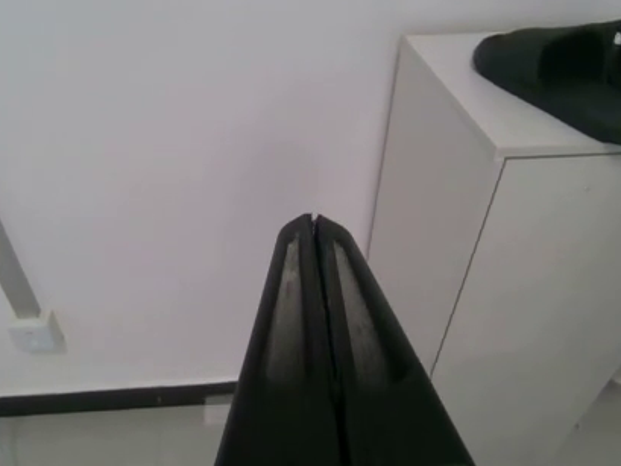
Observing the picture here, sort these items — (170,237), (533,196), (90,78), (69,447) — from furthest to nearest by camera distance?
(69,447)
(170,237)
(90,78)
(533,196)

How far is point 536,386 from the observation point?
0.574 m

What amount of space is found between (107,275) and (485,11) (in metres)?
0.559

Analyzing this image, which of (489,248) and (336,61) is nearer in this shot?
(489,248)

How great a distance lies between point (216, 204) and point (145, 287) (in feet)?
0.570

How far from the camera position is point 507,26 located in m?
0.559

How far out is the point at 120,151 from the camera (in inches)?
21.81

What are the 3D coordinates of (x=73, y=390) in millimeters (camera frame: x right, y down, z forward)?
(-403, 267, 793)

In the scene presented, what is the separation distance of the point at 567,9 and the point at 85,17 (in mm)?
504

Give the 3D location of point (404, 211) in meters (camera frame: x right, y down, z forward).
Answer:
(0.099, -0.023, 0.548)

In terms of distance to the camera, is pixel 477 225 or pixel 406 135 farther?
pixel 406 135

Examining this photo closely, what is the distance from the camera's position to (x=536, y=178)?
36.2cm

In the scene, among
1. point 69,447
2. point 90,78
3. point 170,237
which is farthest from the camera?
point 69,447

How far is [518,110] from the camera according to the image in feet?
1.278

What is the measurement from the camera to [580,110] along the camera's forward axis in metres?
0.366

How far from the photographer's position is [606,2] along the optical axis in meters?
0.567

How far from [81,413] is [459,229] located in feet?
2.432

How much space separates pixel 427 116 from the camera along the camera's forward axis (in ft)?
1.537

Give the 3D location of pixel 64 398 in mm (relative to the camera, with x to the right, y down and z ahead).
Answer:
(-418, 280, 791)

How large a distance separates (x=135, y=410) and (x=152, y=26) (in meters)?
0.650

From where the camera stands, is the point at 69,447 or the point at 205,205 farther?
the point at 69,447

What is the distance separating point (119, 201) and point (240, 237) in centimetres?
16.1

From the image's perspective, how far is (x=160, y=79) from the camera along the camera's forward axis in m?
0.516
